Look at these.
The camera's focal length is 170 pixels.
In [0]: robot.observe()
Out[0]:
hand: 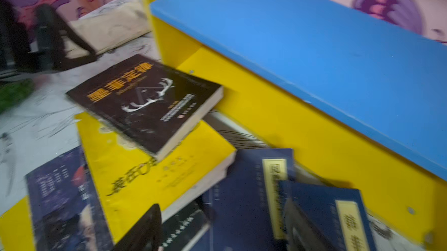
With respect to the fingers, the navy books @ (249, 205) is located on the right.
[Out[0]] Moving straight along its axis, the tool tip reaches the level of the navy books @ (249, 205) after 9 centimetres.
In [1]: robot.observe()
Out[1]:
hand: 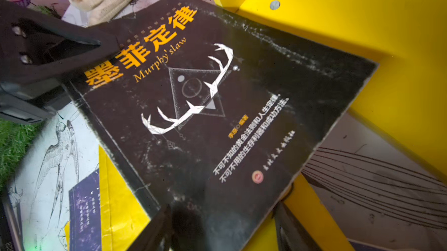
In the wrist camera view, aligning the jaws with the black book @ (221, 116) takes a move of 0 centimetres right and 4 centimetres up.
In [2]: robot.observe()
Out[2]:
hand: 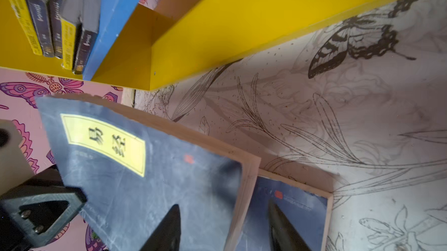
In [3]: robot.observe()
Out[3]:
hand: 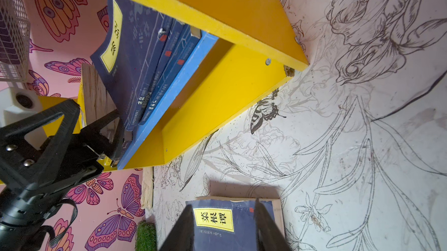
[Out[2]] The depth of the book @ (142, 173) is 14 centimetres.
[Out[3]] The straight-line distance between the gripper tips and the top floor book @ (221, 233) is 23 centimetres.
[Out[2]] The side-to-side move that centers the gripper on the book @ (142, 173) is 6 centimetres left.
